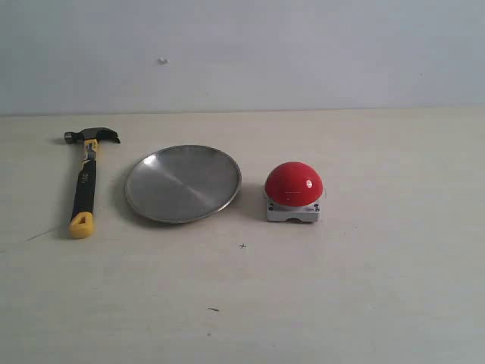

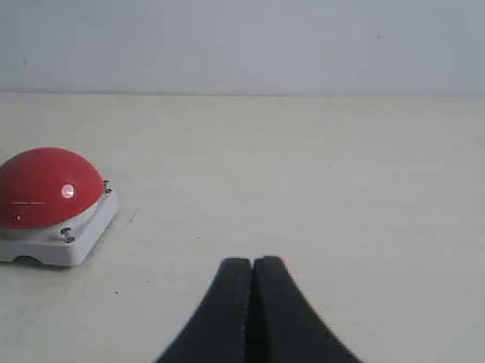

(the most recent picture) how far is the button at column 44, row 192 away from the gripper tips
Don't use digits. thirty-two centimetres
